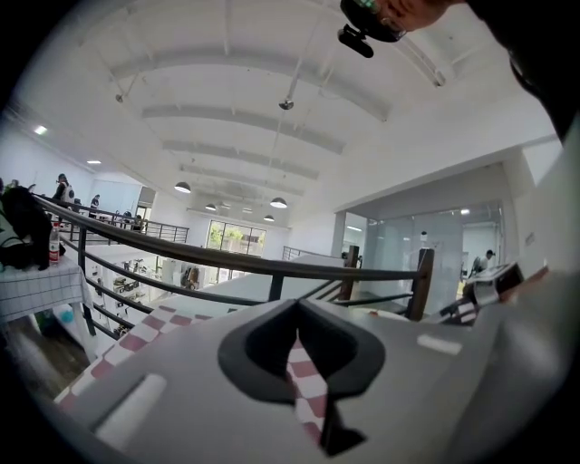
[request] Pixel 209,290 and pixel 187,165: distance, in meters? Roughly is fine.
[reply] It's about 4.7 m.
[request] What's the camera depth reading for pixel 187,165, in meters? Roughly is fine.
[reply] About 3.9 m from the camera.
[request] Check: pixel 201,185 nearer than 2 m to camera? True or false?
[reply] false
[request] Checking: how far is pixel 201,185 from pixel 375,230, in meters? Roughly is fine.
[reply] That's roughly 6.6 m.
